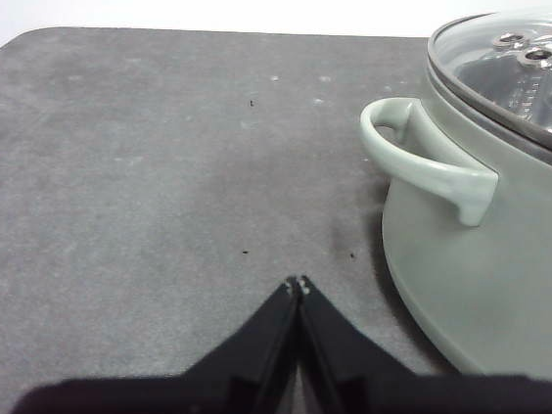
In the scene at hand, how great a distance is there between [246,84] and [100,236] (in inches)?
11.79

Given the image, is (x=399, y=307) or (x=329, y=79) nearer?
(x=399, y=307)

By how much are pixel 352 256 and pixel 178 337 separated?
0.410 feet

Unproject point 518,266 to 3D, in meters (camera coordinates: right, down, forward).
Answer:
(0.092, 0.023, 0.165)

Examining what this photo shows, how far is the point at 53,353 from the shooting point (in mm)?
241

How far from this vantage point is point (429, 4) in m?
0.722

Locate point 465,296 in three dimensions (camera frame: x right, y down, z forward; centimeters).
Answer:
(8.3, 3.9, 19.3)

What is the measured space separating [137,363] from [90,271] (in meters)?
0.079

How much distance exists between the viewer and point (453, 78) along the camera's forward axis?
18.6cm

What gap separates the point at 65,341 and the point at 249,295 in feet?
0.335

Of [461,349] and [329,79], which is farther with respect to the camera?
[329,79]

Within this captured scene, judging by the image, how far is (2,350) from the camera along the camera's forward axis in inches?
9.50

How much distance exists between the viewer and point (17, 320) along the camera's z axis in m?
0.257

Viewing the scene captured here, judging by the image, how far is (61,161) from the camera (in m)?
0.393

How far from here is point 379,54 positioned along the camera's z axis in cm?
65.2

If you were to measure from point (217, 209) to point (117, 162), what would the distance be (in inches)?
4.41

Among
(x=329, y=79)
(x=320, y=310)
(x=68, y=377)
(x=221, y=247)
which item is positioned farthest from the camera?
(x=329, y=79)

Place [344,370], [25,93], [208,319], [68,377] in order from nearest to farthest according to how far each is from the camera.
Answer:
[344,370], [68,377], [208,319], [25,93]

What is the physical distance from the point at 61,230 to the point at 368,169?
0.815 ft

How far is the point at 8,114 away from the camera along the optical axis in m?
0.462

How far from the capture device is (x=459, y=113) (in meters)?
0.177

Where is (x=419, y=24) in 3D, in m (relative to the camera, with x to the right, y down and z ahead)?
(0.243, -0.308, 0.741)
